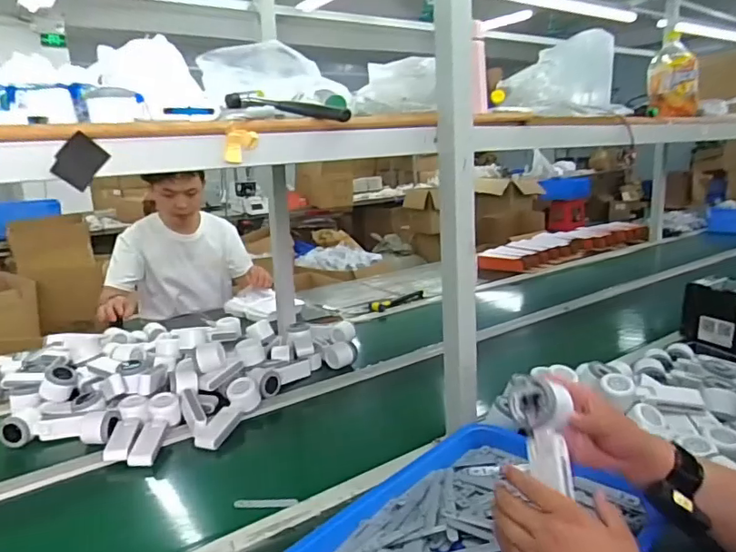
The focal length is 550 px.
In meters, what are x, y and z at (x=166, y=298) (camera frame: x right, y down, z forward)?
(-0.720, 0.080, 1.954)

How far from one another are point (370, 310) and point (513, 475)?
117.1cm

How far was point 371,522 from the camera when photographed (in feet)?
2.400

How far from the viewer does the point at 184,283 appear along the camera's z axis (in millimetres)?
1978

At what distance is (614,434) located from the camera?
665mm

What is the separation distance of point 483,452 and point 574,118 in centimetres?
65.8

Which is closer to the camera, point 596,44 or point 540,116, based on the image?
point 540,116

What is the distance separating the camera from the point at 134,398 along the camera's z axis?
41.43 inches

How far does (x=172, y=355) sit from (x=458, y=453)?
68.0cm

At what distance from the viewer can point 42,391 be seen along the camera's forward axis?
1111mm

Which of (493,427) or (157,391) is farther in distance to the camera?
(157,391)

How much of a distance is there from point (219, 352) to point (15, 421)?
385 millimetres

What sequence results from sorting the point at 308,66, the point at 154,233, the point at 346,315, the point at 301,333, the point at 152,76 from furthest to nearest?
the point at 154,233 > the point at 346,315 > the point at 301,333 > the point at 308,66 > the point at 152,76

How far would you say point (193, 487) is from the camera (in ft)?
3.289

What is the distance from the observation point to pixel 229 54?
110.5 cm

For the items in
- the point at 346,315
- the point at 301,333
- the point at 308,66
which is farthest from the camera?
the point at 346,315

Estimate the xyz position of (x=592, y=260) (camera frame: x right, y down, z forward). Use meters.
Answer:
(1.053, -0.074, 2.556)

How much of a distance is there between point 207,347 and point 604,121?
3.090 feet

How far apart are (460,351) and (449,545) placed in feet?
1.002

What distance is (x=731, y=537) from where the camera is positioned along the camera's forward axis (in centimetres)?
79.7

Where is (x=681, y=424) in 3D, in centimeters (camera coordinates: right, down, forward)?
(53.9, 25.5, 93.7)

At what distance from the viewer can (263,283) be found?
1.860 meters

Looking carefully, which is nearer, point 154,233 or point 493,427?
point 493,427
